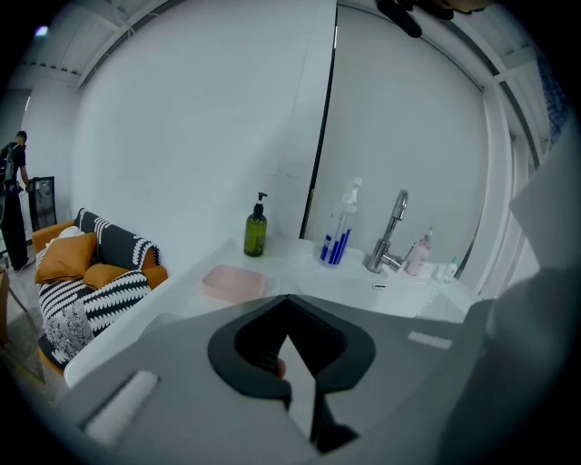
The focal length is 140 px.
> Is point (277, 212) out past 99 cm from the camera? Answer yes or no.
No.
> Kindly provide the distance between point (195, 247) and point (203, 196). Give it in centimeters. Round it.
22 cm.
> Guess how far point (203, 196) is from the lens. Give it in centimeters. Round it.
44 cm.
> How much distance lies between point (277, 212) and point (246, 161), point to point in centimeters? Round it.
20 cm.
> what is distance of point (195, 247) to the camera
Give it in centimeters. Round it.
50 cm.
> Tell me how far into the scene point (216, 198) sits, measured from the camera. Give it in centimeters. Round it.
44 cm.
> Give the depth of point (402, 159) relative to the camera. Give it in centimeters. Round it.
50 cm.
